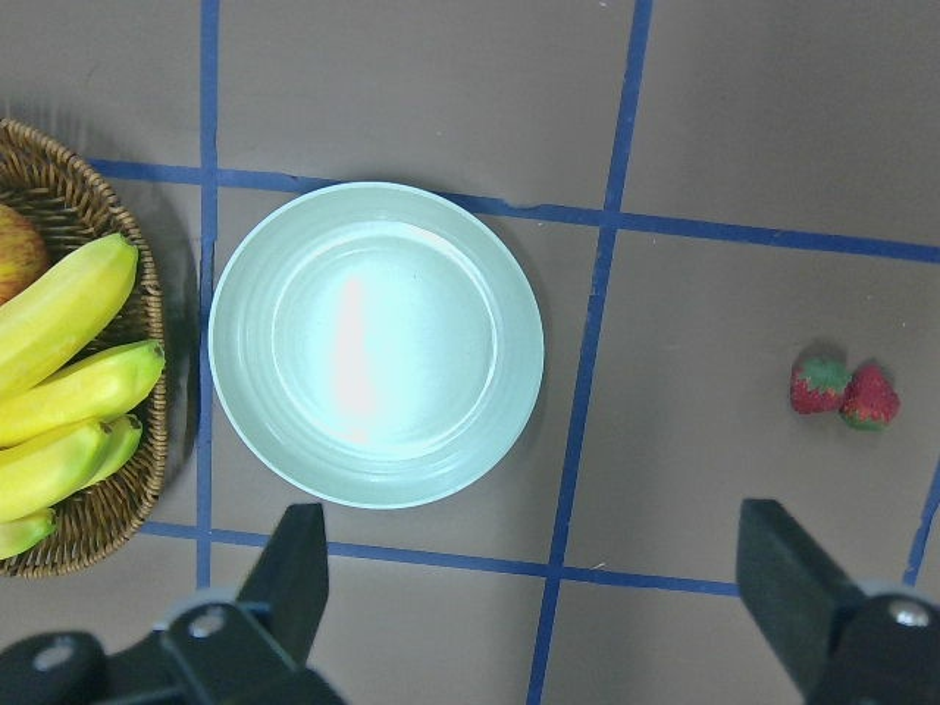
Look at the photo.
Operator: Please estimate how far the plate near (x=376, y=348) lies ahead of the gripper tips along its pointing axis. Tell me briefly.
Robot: About 26.4 centimetres.
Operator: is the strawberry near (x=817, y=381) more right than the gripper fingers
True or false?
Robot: True.
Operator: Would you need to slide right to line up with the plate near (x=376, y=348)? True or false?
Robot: False.
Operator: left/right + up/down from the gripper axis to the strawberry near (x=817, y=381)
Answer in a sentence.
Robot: You'd move 18.0 centimetres right and 3.0 centimetres down.
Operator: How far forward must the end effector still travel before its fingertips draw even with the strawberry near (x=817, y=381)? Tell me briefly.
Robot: 24.7 centimetres along the approach axis.
